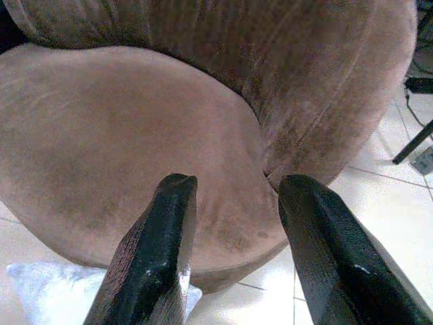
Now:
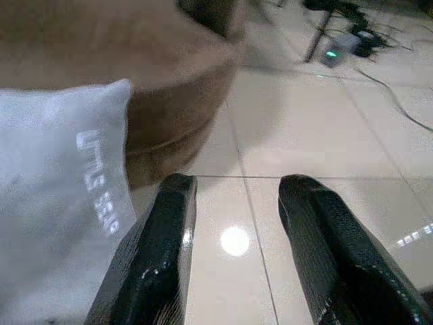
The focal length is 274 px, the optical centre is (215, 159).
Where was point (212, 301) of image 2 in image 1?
out of view
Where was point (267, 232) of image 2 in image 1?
out of view
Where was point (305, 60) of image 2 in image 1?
[394, 161]
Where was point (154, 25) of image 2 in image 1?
[236, 204]
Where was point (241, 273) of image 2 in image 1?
out of view
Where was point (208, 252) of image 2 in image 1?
out of view
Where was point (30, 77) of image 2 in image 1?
hidden
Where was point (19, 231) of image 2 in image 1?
out of view
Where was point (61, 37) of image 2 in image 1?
hidden
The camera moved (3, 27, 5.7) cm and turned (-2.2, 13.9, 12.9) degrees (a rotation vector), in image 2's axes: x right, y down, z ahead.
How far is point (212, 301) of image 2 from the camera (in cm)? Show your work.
Match in image 1: out of view, so can't triangulate
Depth ≈ 55.5 cm
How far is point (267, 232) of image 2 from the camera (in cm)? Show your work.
Match in image 1: out of view, so can't triangulate
Depth ≈ 67.9 cm
